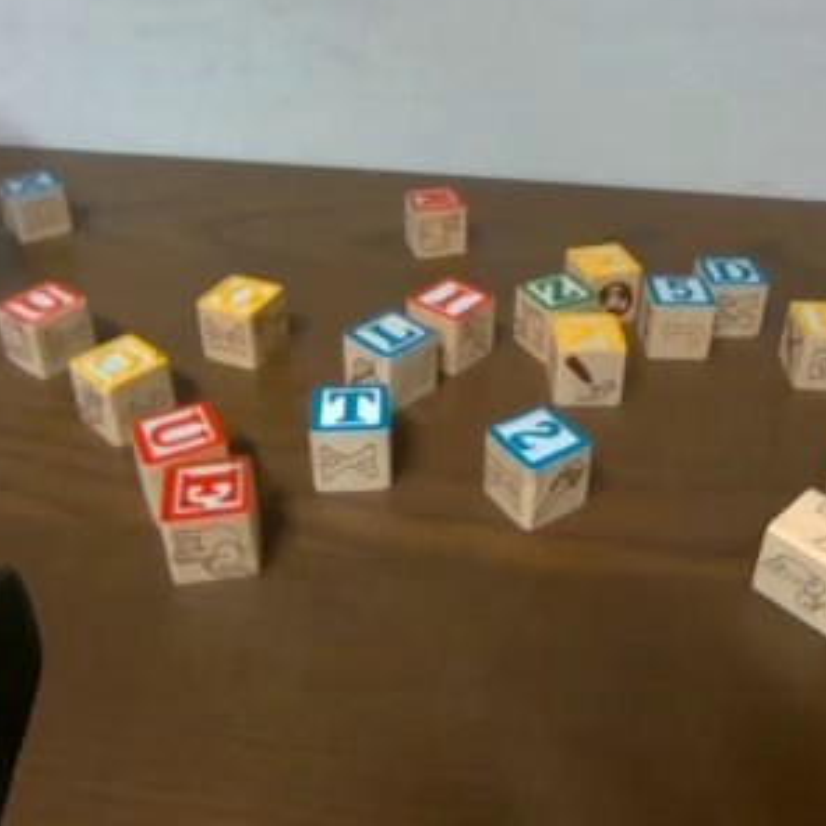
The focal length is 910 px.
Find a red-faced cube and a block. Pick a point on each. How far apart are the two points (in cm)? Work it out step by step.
Red-faced cube: pixel (450, 308), depth ≈ 41.5 cm
Block: pixel (821, 542), depth ≈ 29.9 cm
Difference across the image ≈ 14.9 cm
Depth difference = 41.5 − 29.9 = 11.6 cm
Straight-line distance = √(difference across the image² + depth difference²) = √(14.9² + 11.6²) = 18.9 cm
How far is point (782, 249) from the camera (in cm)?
54.3
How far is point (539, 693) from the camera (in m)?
0.281
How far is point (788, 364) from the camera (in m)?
0.427
